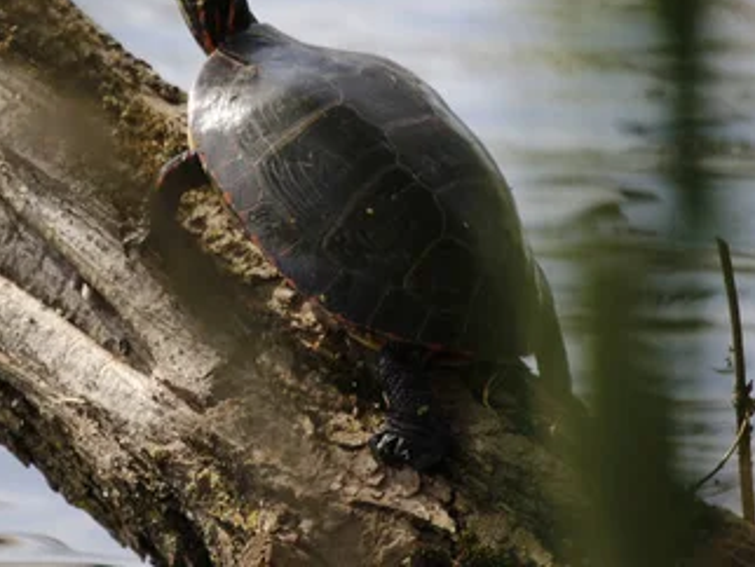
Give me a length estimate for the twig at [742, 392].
87 mm
